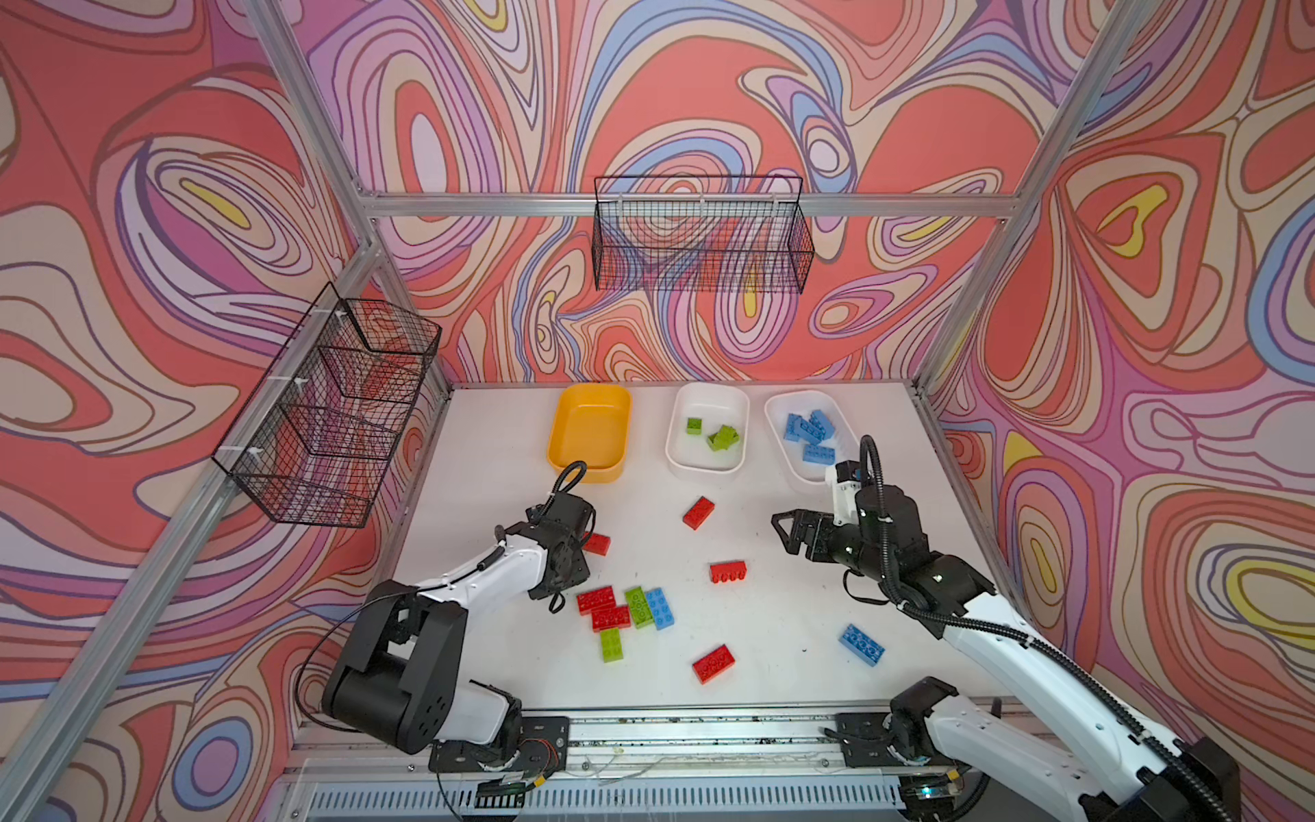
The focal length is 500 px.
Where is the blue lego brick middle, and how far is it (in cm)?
(816, 455), 108.5 cm
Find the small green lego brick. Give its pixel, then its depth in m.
(727, 436), 1.089 m
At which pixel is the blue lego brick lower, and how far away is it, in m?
(815, 431), 1.116 m
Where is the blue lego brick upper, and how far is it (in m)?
(796, 427), 1.114 m
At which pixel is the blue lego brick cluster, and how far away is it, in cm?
(659, 601), 87.5 cm
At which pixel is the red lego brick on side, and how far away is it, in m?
(719, 572), 0.900 m
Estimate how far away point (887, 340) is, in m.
1.202
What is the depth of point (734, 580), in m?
0.914
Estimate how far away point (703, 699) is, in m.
0.797
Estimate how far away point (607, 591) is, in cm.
90.0
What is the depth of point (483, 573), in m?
0.535
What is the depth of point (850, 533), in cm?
68.2
